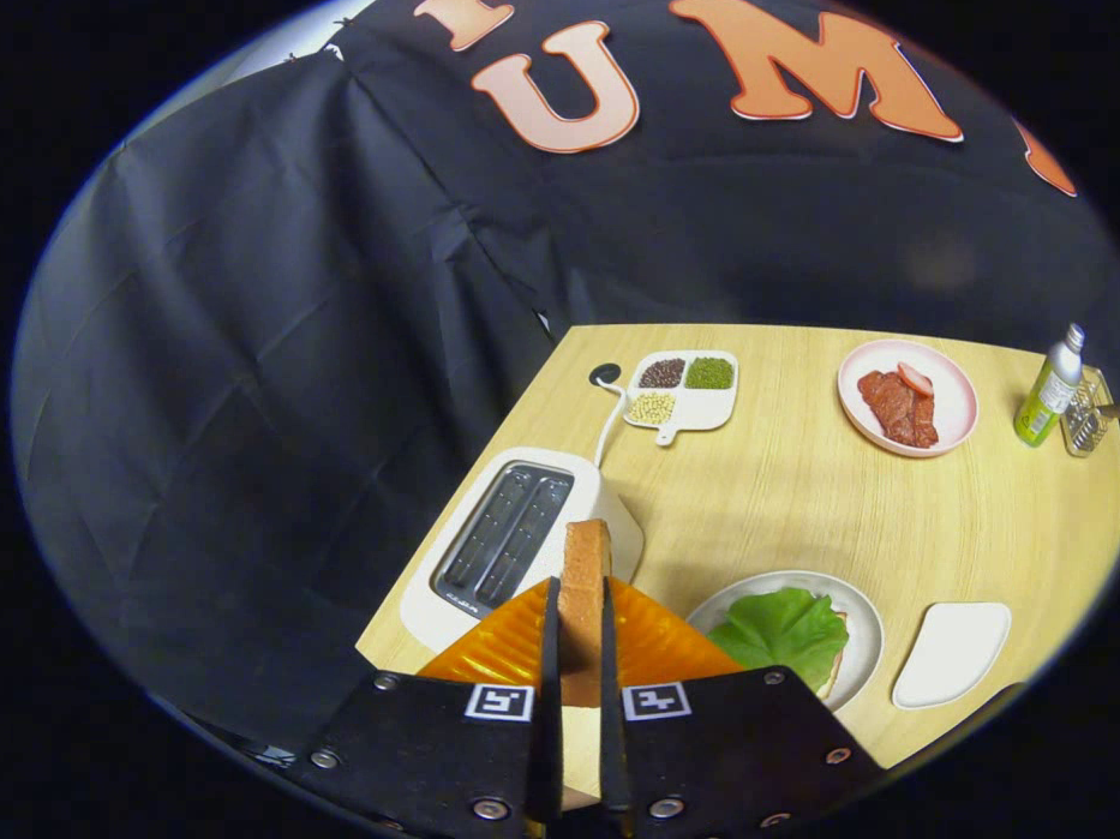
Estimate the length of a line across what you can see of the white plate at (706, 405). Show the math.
True span: about 15.2 cm
Edges: (627, 395), (733, 400)
Apparent span = sqrt((733 - 627)^2 + (400 - 395)^2) = 106 px
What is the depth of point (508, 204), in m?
0.748
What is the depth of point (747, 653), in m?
0.263
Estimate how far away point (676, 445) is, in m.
0.493
